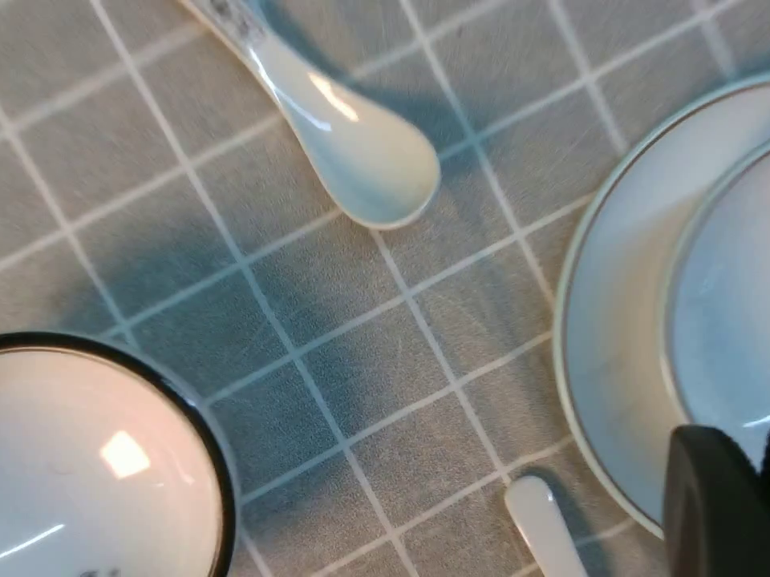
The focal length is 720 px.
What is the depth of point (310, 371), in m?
0.277
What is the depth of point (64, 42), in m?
0.257
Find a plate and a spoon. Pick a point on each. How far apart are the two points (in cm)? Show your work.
Plate: pixel (624, 413), depth ≈ 27.2 cm
Spoon: pixel (532, 506), depth ≈ 28.4 cm
Gap across the image ≈ 5.1 cm
Depth gap = 28.4 − 27.2 = 1.2 cm
Straight-line distance = √(gap across the image² + depth gap²) = √(5.1² + 1.2²) = 5.2 cm
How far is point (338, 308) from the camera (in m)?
0.274
